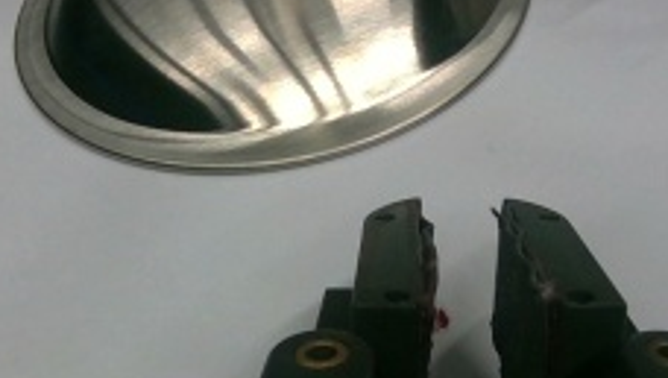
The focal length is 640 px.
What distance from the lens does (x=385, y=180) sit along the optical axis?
5.63 inches

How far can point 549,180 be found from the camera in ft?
0.446

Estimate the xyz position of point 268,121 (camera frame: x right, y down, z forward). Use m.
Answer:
(-0.015, -0.016, 0.155)

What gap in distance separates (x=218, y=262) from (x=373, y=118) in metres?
0.049

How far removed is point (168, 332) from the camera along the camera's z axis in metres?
0.127

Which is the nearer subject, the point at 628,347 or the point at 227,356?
the point at 628,347

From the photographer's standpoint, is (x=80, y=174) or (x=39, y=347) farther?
(x=80, y=174)

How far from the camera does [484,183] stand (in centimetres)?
13.8

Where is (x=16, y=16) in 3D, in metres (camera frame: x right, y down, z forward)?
(-0.094, -0.051, 0.204)

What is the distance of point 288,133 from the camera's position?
15.3cm

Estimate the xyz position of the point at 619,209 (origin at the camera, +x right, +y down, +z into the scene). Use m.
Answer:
(0.060, 0.004, 0.128)

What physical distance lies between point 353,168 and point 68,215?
65 millimetres

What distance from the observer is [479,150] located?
0.473ft

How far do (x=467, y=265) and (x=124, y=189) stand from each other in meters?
0.081

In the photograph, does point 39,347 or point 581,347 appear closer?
point 581,347

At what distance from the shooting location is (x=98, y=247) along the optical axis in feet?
0.471

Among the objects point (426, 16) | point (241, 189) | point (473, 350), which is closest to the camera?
point (473, 350)

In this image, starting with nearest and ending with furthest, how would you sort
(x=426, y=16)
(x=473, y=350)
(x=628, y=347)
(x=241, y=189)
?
1. (x=628, y=347)
2. (x=473, y=350)
3. (x=241, y=189)
4. (x=426, y=16)

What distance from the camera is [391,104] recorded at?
0.505ft

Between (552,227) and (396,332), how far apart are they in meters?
0.031

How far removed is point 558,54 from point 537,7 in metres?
0.020

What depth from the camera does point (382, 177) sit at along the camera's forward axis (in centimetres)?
14.4

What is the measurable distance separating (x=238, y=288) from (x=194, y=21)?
81 millimetres
